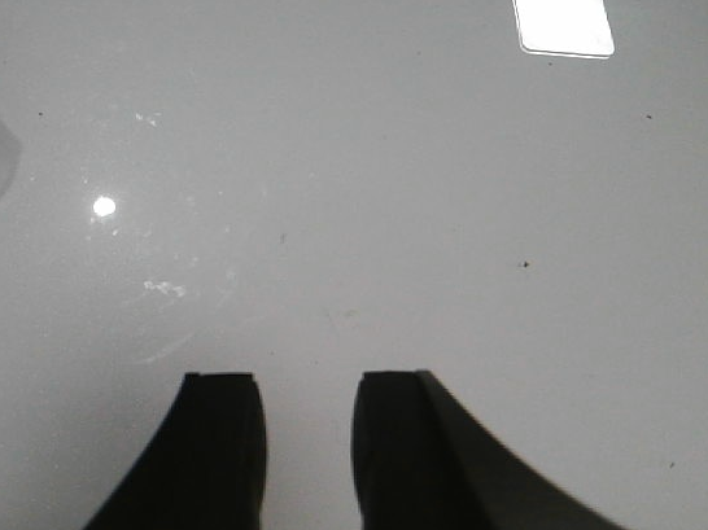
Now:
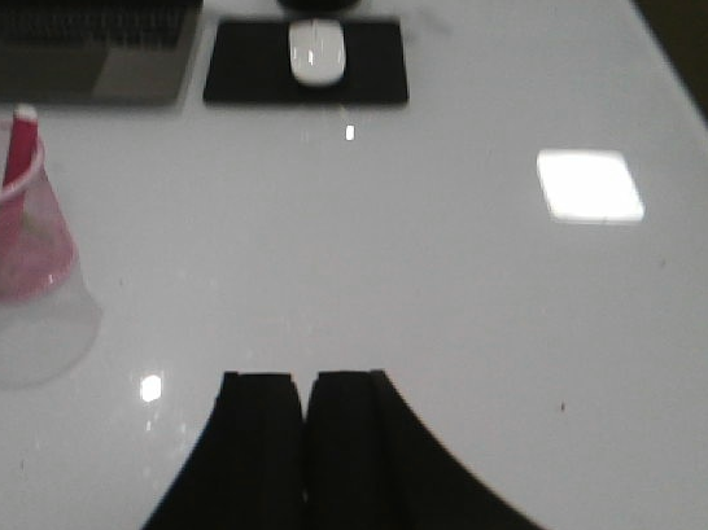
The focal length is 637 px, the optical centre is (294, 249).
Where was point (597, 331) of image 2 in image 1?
[556, 180]
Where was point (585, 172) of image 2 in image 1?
[564, 2]
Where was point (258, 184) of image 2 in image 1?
[199, 1]
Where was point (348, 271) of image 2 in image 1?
[299, 109]
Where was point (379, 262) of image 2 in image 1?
[333, 99]
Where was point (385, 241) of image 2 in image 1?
[342, 75]
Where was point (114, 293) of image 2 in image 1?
[33, 126]
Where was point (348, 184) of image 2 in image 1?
[302, 5]
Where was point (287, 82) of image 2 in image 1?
out of view
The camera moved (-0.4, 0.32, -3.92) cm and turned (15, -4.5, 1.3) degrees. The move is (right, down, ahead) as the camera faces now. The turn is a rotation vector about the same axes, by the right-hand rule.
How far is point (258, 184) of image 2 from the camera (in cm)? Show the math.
Match in image 1: (199, 1)
Lens distortion: small
Without the rotation = (199, 1) rotated by (-15, 4.5, -1.3) degrees = (251, 182)
Disparity in x = 251 - 258 = -7 px, too small to triangulate
Depth by eye ~ 56.9 cm
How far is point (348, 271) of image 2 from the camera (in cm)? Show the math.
Match in image 1: (299, 109)
Lens distortion: small
Without the rotation = (299, 109) rotated by (-15, 4.5, -1.3) degrees = (348, 277)
Disparity in y = 277 - 271 = 6 px, too small to triangulate
Depth by eye ~ 49.9 cm
